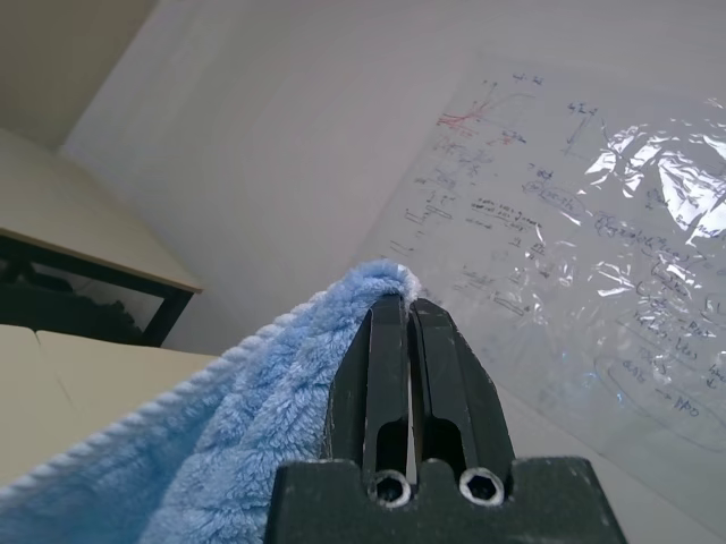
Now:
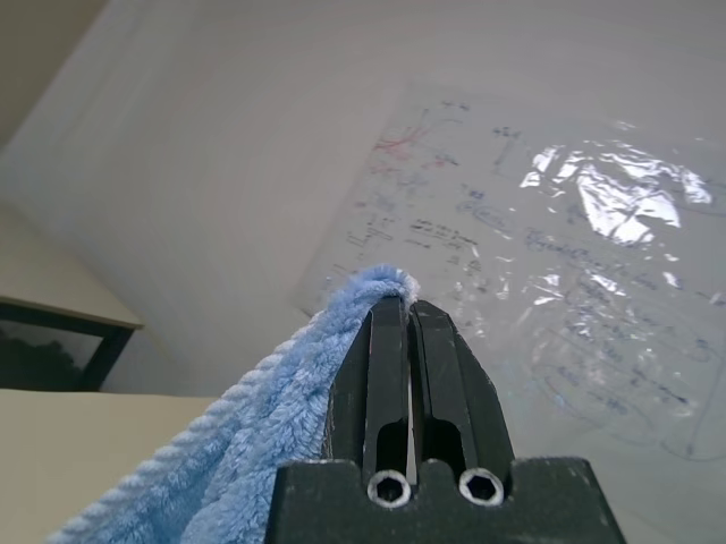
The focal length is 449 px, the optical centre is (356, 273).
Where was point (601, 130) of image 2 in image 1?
[692, 108]
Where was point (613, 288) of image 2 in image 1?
[692, 280]
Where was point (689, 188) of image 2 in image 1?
out of view
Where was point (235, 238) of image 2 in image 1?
[292, 210]
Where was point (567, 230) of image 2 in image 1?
[644, 216]
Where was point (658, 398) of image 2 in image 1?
out of view
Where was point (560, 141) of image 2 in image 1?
[643, 120]
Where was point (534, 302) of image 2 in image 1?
[601, 290]
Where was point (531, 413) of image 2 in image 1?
[590, 405]
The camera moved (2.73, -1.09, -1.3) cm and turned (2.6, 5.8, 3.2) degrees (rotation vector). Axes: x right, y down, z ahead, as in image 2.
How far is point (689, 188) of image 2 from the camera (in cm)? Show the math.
In image 1: out of view, so can't triangulate
Depth ≈ 107.2 cm
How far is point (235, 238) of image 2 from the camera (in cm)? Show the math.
In image 1: (292, 210)
Lens distortion: small
Corrected for the turn = (292, 210) rotated by (-2.6, -5.8, -3.2) degrees = (242, 235)
Disparity in x = 242 - 235 = 7 px, too small to triangulate
Depth ≈ 150.4 cm
